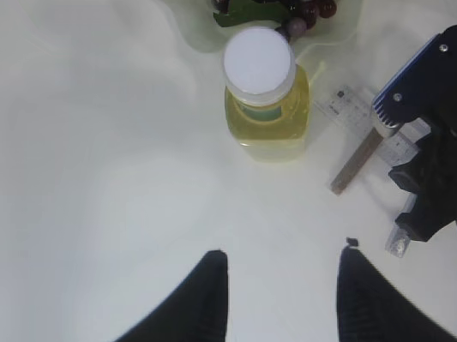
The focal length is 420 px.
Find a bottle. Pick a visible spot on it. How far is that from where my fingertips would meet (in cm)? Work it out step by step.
Where the fingertips would meet: pixel (283, 278), depth ≈ 12.0 cm
Bottle: pixel (267, 102), depth ≈ 23.8 cm
Ahead = object depth - fingertip depth = 23.8 - 12.0 = 11.8 cm
Right of the fingertips ≈ -0.6 cm
Down from the fingertips ≈ -6.9 cm
Distance = sqrt(ahead^2 + right^2 + down^2) = sqrt(11.8^2 + (-0.6)^2 + (-6.9)^2) = 13.7 cm
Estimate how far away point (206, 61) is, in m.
0.439
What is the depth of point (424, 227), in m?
0.325
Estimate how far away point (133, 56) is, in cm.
44.3
